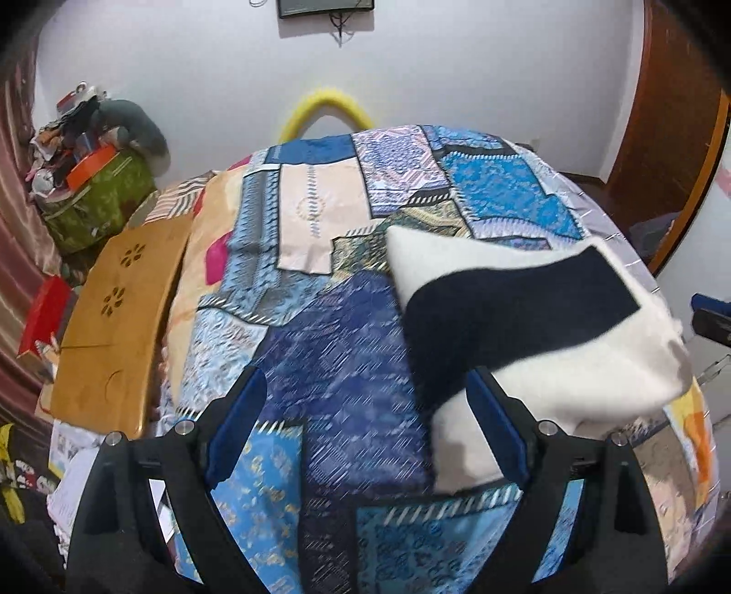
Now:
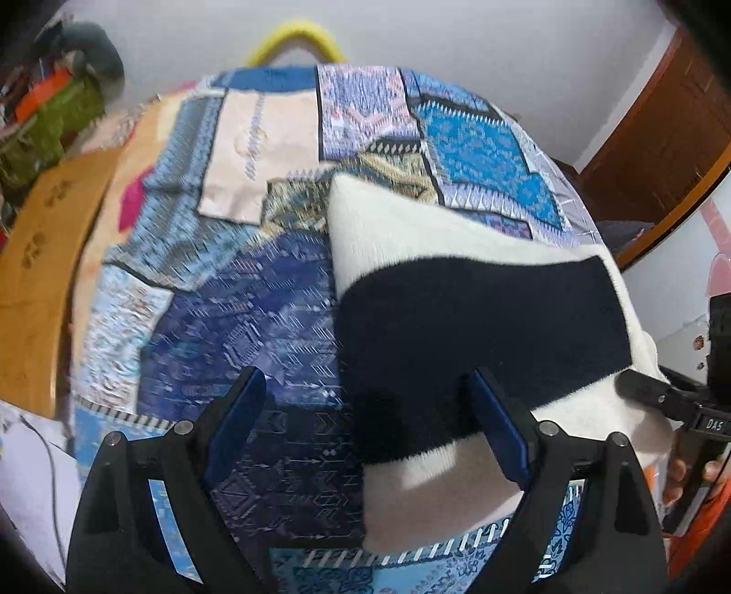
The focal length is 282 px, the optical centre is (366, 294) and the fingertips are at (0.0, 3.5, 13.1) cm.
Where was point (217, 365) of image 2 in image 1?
[314, 372]
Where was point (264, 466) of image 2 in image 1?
[354, 440]
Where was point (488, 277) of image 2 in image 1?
[506, 279]
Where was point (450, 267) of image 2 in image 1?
[476, 276]
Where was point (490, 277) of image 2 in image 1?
[507, 279]
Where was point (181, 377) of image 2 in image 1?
[281, 387]
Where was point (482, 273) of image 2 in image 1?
[501, 278]
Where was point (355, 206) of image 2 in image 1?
[407, 247]
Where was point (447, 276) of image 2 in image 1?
[476, 283]
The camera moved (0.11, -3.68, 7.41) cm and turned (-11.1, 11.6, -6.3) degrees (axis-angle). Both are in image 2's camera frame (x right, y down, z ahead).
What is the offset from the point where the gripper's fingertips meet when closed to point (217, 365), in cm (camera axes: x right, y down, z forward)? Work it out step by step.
In image 1: (314, 372)
Lens distortion: too large to triangulate
Depth: about 18.3 cm
Right of the camera: about -11.1 cm
Down from the camera: about 5.2 cm
Offset = (right, down, depth) - fingertips = (-11.1, 5.2, 18.3) - (0.0, 3.5, 13.1) = (-11.1, 1.7, 5.2) cm
Between the fingers? no
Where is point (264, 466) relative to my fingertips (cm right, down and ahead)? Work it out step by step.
In image 1: (354, 440)
Lens distortion: too large to triangulate
Depth: about 14.7 cm
Right of the camera: about -6.5 cm
Down from the camera: about 11.0 cm
Offset = (right, down, depth) - fingertips = (-6.5, 11.0, 14.7) - (0.0, 3.5, 13.1) = (-6.5, 7.5, 1.6) cm
Between the fingers? no
